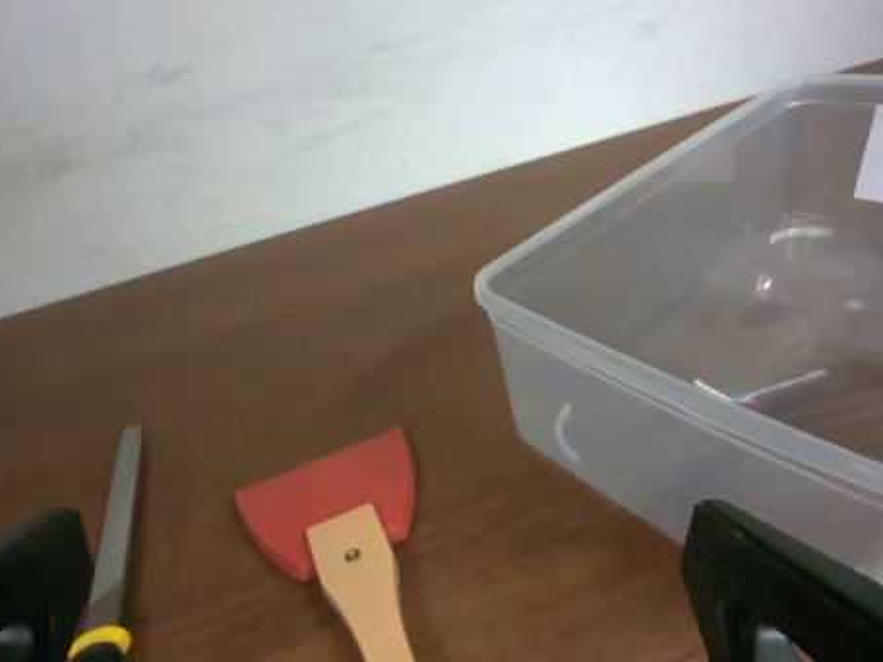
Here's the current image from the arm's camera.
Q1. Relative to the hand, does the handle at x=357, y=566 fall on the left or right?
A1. left

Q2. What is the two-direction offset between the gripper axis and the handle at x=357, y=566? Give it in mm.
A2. left: 15 mm, down: 150 mm

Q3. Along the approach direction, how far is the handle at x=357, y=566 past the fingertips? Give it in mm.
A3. 130 mm

